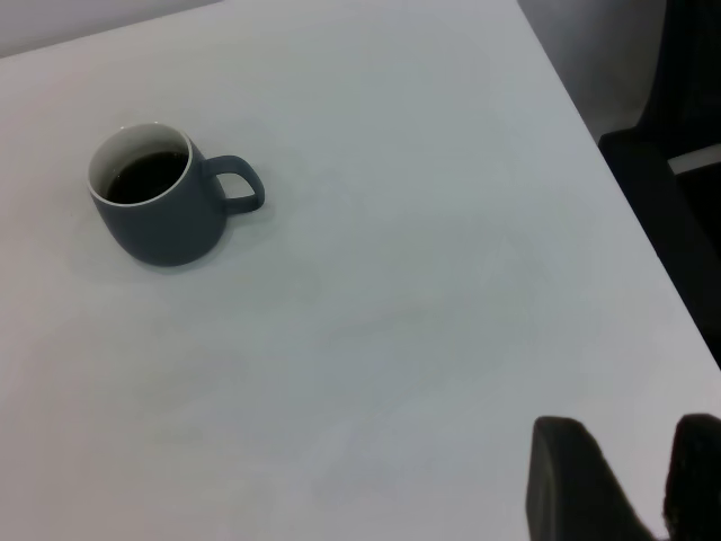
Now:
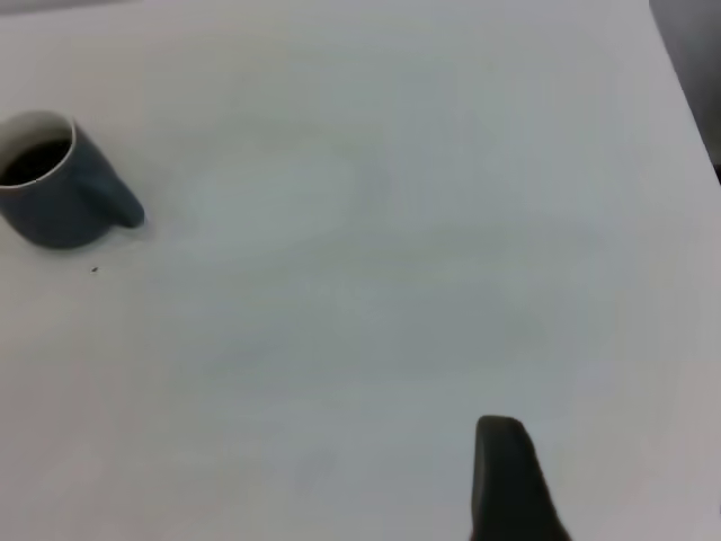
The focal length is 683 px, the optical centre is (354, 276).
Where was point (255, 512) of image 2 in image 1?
out of view
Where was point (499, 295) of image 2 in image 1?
[412, 292]
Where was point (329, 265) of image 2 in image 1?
[240, 289]
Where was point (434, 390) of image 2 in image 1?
[361, 397]
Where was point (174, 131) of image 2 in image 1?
[61, 178]
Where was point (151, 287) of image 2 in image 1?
[59, 343]
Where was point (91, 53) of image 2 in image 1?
out of view
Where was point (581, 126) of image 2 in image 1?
[467, 115]
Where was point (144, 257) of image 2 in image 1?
[47, 313]
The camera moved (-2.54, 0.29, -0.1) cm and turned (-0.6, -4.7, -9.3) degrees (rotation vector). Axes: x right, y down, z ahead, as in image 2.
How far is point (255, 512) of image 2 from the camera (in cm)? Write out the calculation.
Match in image 1: out of view, so can't triangulate
Depth by eye ≈ 46.1 cm
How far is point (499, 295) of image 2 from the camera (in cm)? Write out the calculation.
Match in image 1: (412, 292)
Lens distortion: small
Corrected for the turn = (412, 292) rotated by (0.6, 4.7, 9.3) degrees = (466, 299)
Disparity in x = 466 - 499 = -33 px
Pixels from centre = 466 - 354 = 112 px
Depth = (focal length · move right - pixels from centre · move ahead) / disparity = (683 · (-2.54) - 112 · (-0.1)) / (-33) = (-1734.82 - (-11.2)) / (-33) = -1723.62 / (-33) = 52.2 cm
